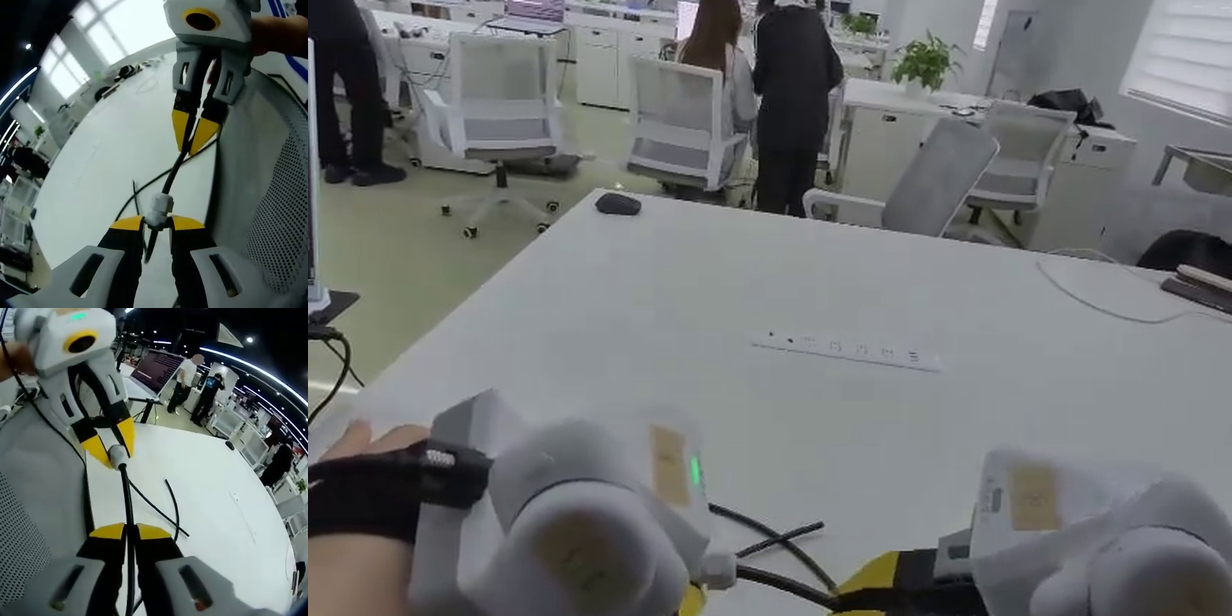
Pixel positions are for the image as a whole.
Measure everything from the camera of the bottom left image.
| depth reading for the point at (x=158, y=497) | 40.2 centimetres |
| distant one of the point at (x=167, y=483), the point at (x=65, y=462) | the point at (x=167, y=483) |
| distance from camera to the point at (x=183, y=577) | 4.5 centimetres |
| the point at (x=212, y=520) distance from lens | 42.0 centimetres |
